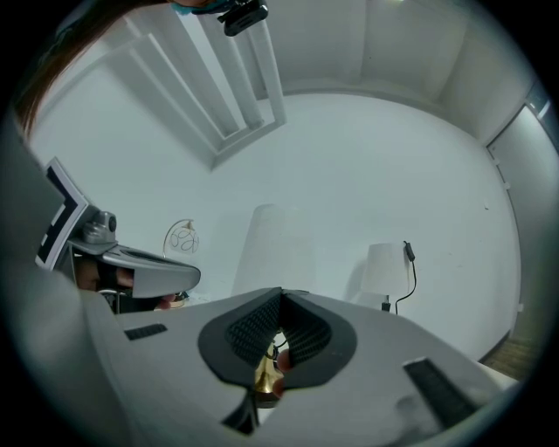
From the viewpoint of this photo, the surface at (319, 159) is 72.4 cm away.
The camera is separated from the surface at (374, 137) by 70.2 cm.
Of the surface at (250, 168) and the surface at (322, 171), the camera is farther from the surface at (250, 168).
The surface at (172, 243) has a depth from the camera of 46.4 cm.
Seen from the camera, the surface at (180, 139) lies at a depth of 60.4 cm.
